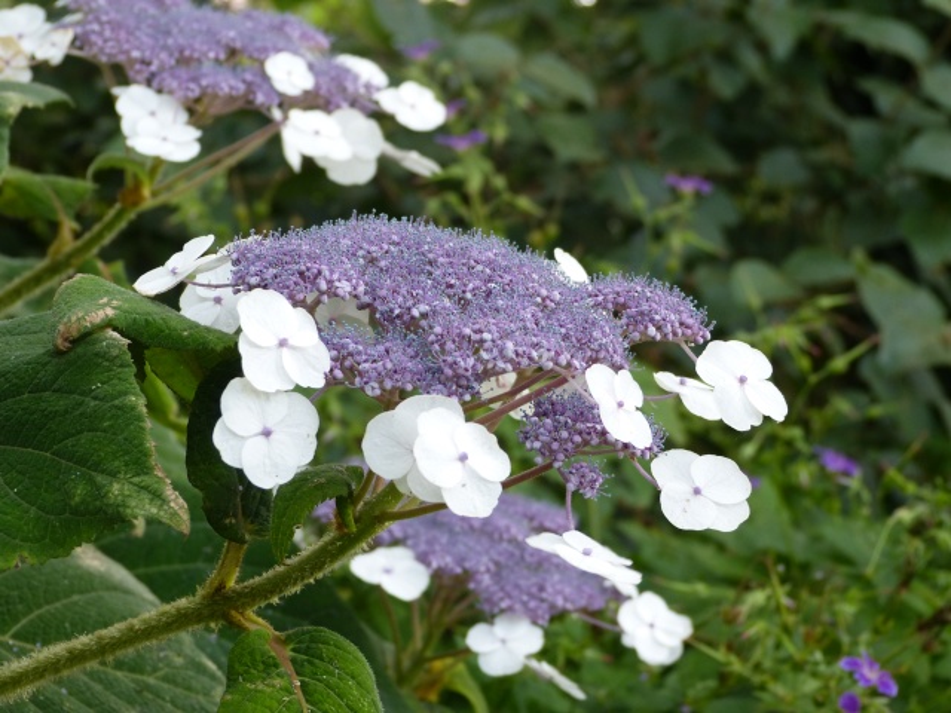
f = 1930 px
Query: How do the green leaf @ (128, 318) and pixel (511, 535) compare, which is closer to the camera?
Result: The green leaf @ (128, 318).
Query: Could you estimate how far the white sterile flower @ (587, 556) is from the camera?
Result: 57.8 cm.
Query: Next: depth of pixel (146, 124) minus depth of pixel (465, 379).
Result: 20.5 cm.
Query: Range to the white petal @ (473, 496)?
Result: 54.2 cm.
